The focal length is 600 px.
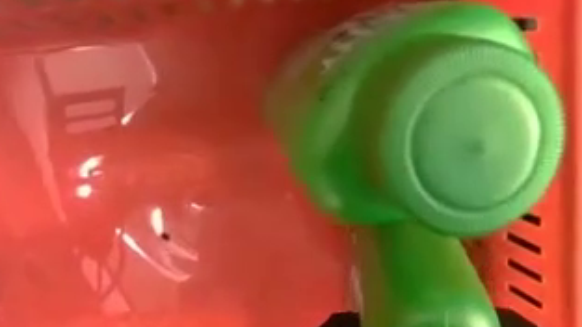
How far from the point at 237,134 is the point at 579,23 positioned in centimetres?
8.6

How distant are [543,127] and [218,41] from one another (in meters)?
0.10

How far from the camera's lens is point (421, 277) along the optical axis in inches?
3.49

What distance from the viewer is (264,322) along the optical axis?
0.17 metres

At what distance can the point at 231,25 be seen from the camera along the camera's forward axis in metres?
0.15

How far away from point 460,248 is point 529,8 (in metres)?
0.05

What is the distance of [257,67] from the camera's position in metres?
0.15

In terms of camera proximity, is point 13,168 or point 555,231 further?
point 13,168

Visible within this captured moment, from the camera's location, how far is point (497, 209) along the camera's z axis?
0.211 feet

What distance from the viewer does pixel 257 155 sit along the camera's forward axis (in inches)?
6.28

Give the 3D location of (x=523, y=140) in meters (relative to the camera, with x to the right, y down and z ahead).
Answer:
(0.025, -0.003, 0.062)

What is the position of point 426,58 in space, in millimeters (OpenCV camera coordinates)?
(14, -11, 63)

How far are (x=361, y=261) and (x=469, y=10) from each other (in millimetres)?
49

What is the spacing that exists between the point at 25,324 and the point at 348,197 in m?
0.12

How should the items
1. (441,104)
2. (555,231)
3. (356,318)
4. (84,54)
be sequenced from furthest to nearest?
(84,54)
(555,231)
(356,318)
(441,104)

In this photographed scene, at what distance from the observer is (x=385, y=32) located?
75mm

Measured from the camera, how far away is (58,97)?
0.15 m

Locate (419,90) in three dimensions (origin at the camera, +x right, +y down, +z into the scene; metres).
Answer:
(0.013, -0.008, 0.062)

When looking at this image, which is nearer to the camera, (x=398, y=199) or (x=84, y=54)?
(x=398, y=199)

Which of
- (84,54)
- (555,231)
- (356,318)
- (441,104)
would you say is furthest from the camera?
(84,54)

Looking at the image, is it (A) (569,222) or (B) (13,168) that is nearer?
(A) (569,222)

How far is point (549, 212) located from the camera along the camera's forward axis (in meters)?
0.12

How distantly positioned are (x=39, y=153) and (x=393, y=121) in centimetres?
11.5
